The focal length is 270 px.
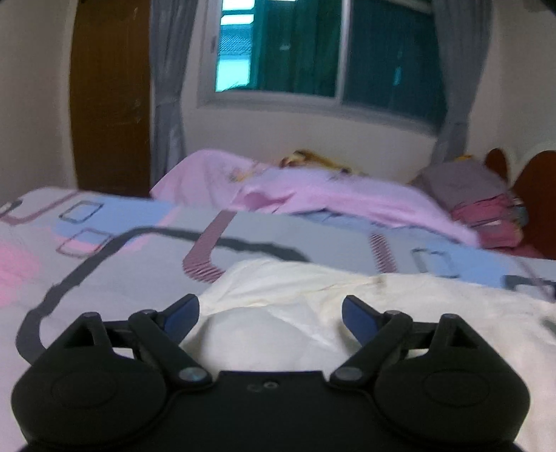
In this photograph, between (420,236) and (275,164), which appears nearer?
(420,236)

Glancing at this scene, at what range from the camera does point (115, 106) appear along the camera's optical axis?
1.450 meters

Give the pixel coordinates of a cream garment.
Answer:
(313, 314)

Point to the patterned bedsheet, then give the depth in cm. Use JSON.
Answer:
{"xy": [111, 250], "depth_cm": 28.4}

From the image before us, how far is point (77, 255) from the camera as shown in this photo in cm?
26.2

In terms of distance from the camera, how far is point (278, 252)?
1.077 feet

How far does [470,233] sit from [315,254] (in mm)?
475

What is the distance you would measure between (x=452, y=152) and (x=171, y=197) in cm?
167.2

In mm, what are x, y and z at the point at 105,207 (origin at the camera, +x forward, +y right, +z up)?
(382, -294, 34)

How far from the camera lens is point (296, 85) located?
147.6 cm

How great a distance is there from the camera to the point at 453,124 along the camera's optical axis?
1346 mm

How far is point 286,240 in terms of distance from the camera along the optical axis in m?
0.357

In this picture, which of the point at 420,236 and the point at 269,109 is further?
the point at 269,109

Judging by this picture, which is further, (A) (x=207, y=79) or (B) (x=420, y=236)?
(A) (x=207, y=79)

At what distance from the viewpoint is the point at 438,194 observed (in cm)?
118.4

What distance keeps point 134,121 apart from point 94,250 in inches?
62.90

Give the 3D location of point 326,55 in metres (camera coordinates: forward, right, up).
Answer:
(1.375, 0.302, 1.058)

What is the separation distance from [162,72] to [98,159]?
0.855m

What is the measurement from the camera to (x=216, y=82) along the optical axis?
1.486m
